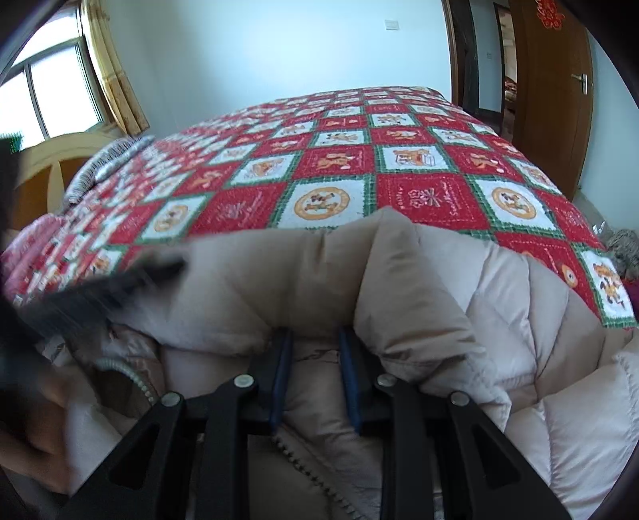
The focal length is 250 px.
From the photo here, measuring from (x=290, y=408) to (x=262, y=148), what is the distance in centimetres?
38.1

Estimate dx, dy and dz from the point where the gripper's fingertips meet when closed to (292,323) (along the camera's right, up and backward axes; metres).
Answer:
(-0.011, 0.013, 0.015)

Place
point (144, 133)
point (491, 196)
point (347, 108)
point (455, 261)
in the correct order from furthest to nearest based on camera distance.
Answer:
1. point (144, 133)
2. point (347, 108)
3. point (491, 196)
4. point (455, 261)

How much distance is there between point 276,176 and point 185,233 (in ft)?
0.40

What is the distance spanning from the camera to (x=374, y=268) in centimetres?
10.6

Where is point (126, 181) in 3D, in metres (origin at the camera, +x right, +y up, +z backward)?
(-0.565, 0.279, -0.544)

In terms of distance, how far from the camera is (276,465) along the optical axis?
80mm

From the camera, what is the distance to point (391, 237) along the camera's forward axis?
0.11 meters

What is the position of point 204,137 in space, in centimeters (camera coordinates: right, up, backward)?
(-32.0, 39.9, -59.1)

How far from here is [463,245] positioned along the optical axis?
112 millimetres

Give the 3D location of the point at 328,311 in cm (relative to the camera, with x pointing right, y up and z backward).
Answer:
(0.7, -1.7, -11.3)

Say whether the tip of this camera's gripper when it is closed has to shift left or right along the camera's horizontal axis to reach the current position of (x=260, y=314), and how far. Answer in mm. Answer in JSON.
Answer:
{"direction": "left", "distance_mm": 26}

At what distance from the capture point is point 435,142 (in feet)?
0.89

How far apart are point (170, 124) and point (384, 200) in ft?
7.69

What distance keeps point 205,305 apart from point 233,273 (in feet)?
0.07

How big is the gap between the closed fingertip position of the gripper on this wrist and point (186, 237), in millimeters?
174

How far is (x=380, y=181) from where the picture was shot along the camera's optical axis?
21.8cm

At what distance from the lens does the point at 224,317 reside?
110 millimetres

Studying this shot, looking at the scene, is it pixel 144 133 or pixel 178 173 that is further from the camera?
pixel 144 133

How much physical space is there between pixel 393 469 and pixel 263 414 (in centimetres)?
4.0

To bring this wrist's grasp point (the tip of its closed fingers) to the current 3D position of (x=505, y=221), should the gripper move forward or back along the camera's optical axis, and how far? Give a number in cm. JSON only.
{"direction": "forward", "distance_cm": 2.3}

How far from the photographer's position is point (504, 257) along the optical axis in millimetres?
101

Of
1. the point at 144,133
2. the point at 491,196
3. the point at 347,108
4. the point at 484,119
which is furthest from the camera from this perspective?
the point at 484,119

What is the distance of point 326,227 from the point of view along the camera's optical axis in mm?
188

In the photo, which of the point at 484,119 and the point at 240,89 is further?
the point at 484,119

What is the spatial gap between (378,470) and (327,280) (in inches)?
3.46

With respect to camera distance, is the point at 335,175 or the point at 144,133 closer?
the point at 335,175
